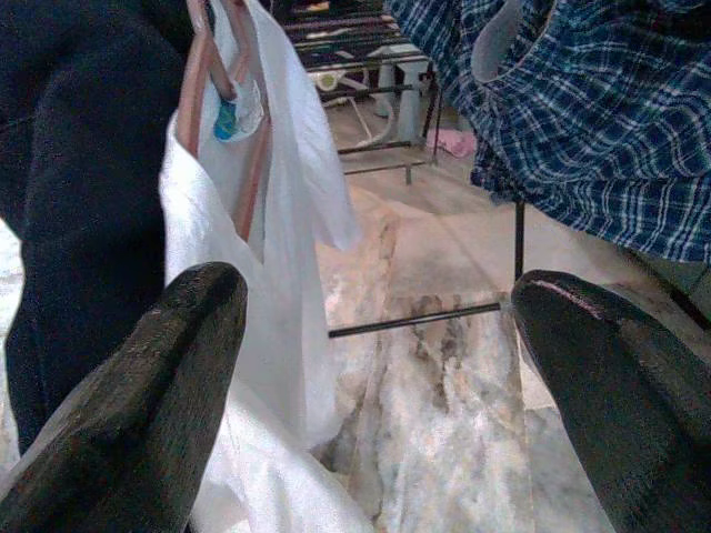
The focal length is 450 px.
Estimate how far from the lens the spot at pixel [357, 459] is. (in cm)
The distance from the camera to the spot at pixel [357, 459] is 81.4 cm.
Roughly how far is the spot at pixel [311, 466] from the spot at pixel [648, 121] in the actual scene? (in cm)
The estimated distance from the spot at pixel [648, 121] to the spot at pixel [311, 466] is 27.8 cm.
If you stretched a string from the spot at pixel [601, 263] straight to the spot at pixel [641, 152], how long would it be? (in cm)
Measured point to point, the spot at pixel [601, 263] and the spot at pixel [641, 152] are 94.7 cm apart.
the spot at pixel [311, 466] further than 7.4 cm from cam
Reply YES or NO.
YES.
What's the distance to the spot at pixel [601, 263] from the camera position? (in cm)
The distance from the camera to the spot at pixel [601, 263] is 113.1 cm.
If I'm looking through this camera, how far away is the spot at pixel [46, 40]? (in cm)
From where the picture was taken, the spot at pixel [46, 40] is about 15.4 cm away.
Find out if the spot at pixel [641, 152] is farther than 41 cm from the camera
Reply YES or NO.
NO.
